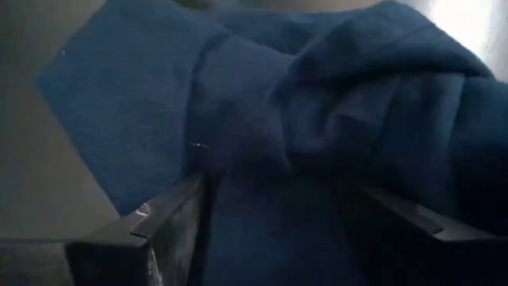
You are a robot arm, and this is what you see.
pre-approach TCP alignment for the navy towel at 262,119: 7 millimeters to the left; 29 millimeters up
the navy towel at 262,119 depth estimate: 100 millimeters
